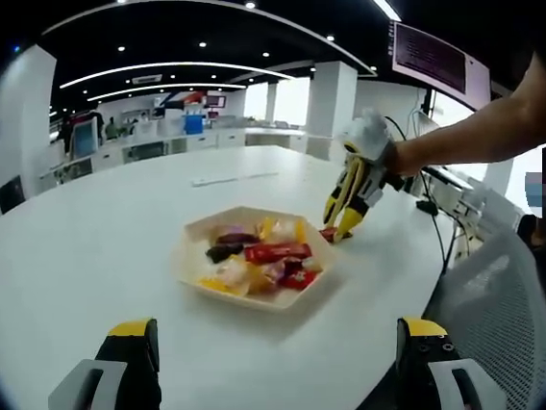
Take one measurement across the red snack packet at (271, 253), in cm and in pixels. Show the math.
Real size ≈ 9.3 cm
Edges: (245, 255), (310, 252)
Size in pixels = √((310 − 245)² + (255 − 252)²) = 65 px
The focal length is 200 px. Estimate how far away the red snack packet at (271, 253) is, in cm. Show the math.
Distance = focal length × real size ÷ size in pixels = 200 × 9.3 ÷ 65 = 28.6 cm
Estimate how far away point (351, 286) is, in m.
0.261
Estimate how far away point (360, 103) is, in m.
3.923
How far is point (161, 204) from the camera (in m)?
0.423
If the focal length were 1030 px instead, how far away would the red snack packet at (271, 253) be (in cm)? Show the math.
Distance = focal length × real size ÷ size in pixels = 1030 × 9.3 ÷ 65 = 147.4 cm
